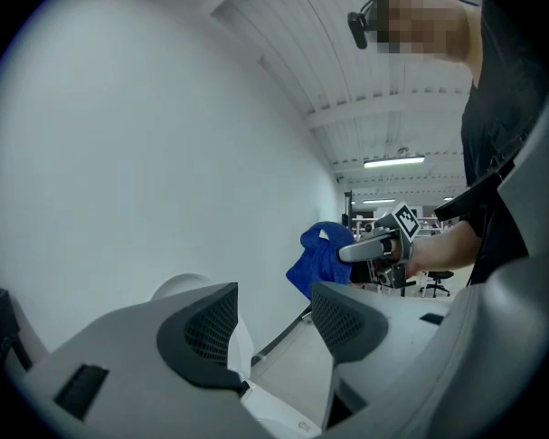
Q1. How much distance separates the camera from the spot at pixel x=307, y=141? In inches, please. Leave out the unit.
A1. 68.2

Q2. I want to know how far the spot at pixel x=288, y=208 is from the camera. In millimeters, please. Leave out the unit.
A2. 1184

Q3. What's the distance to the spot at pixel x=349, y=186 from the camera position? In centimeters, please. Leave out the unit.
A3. 360.3

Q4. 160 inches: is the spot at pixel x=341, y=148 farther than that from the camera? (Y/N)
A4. N

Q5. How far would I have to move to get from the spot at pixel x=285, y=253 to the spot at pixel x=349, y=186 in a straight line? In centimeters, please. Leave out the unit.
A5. 349.7

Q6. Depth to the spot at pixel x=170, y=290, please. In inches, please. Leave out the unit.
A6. 12.6

